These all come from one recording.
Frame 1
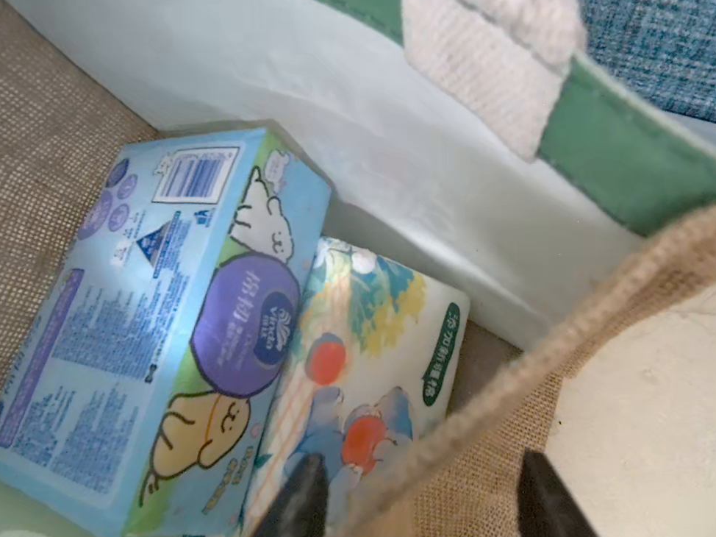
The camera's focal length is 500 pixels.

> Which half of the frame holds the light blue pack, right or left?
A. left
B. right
A
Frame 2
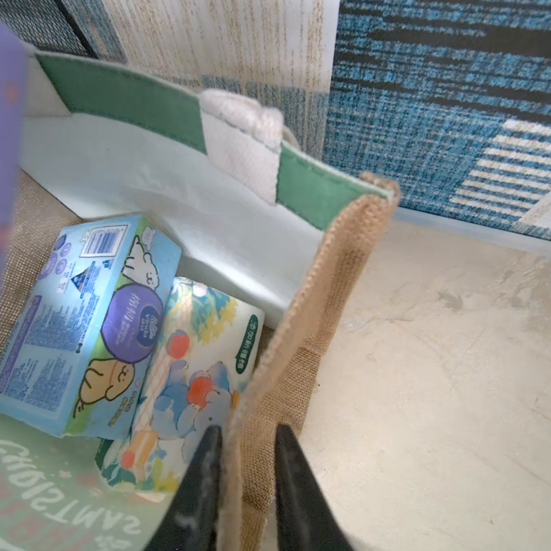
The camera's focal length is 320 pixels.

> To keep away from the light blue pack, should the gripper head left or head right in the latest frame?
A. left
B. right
B
